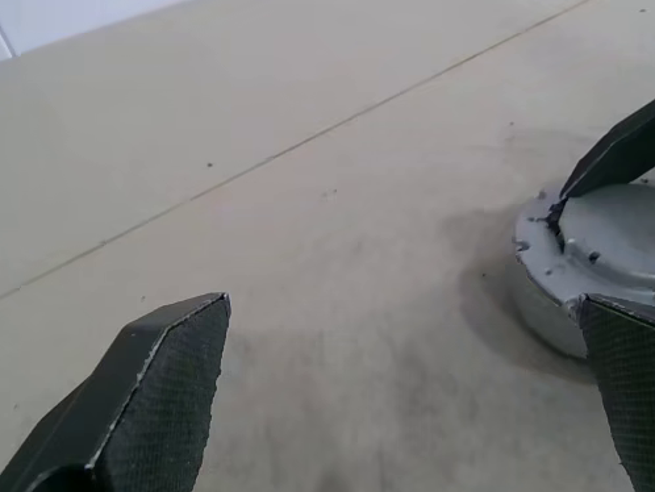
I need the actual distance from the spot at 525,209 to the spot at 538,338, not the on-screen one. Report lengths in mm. around 58 mm
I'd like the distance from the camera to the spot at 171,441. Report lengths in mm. around 73 mm
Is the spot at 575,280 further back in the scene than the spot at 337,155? no
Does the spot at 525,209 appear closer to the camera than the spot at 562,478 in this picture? no
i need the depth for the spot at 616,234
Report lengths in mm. around 198 mm
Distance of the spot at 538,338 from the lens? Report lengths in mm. around 211 mm
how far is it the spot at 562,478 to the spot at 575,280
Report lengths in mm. around 72 mm
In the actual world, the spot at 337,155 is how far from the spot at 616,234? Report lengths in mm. around 181 mm
